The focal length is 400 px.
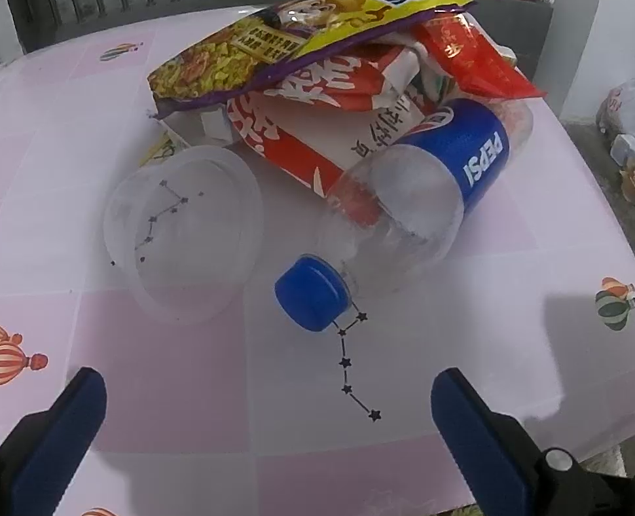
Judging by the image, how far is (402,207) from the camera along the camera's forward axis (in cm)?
17.4

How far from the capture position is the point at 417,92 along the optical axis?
0.250 meters

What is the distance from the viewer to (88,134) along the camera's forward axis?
0.302m

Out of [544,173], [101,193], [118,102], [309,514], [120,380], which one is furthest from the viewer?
[118,102]

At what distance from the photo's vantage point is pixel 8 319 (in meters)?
0.195

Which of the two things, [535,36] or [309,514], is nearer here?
[309,514]

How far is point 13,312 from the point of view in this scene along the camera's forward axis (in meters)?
0.199

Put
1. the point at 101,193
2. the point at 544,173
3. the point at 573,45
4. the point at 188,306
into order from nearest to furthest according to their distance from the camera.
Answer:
the point at 188,306 → the point at 101,193 → the point at 544,173 → the point at 573,45

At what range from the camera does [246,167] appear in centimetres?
27.1

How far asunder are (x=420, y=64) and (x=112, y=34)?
0.432m

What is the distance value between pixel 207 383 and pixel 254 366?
0.025 m

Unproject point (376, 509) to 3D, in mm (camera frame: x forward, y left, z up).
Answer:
(151, -29, -109)

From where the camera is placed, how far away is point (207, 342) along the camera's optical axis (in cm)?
19.6

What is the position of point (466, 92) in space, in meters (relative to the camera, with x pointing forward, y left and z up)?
(0.229, -0.097, 0.104)

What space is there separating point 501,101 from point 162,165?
240mm

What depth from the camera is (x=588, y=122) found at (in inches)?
49.87

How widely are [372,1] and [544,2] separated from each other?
1.267 meters

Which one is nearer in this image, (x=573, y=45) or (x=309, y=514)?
(x=309, y=514)

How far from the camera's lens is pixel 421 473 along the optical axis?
6.34 inches

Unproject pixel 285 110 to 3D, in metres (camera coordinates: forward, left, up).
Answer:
(0.249, 0.019, 0.096)

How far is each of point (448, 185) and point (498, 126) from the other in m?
0.074

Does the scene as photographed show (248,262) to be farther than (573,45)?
No

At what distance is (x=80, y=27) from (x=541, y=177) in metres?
2.441
